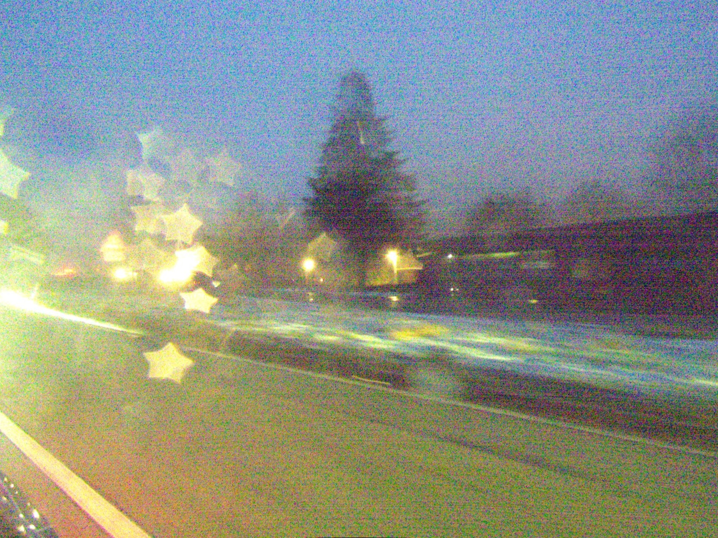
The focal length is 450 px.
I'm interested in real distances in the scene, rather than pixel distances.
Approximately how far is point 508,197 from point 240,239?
138 ft

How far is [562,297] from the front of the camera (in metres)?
26.2

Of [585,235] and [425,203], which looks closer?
[585,235]

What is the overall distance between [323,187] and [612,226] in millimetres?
24250

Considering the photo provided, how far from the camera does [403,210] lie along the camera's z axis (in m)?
45.0

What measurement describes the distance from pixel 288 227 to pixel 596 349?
50.6m

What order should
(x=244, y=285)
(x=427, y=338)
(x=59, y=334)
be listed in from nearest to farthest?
(x=427, y=338)
(x=59, y=334)
(x=244, y=285)

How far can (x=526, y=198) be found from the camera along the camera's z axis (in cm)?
6996

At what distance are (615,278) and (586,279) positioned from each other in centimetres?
196

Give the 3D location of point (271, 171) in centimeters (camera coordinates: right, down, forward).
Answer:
(-55, -59, 278)

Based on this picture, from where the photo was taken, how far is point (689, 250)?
76.6ft

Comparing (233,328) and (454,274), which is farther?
(454,274)

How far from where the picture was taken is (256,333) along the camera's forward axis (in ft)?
31.9

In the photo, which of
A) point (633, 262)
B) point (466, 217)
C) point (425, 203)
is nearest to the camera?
point (633, 262)

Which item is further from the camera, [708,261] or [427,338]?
[708,261]

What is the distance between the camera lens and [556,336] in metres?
11.3

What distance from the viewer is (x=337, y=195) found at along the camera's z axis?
1672 inches

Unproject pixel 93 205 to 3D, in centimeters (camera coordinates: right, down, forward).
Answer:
(-928, -217, 1569)

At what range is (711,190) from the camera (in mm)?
28068

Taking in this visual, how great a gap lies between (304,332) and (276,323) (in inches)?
65.2

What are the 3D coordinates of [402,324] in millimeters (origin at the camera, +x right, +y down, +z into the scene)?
(1281, 1593, 13261)

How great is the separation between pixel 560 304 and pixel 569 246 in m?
5.11

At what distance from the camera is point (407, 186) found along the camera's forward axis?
4195 cm
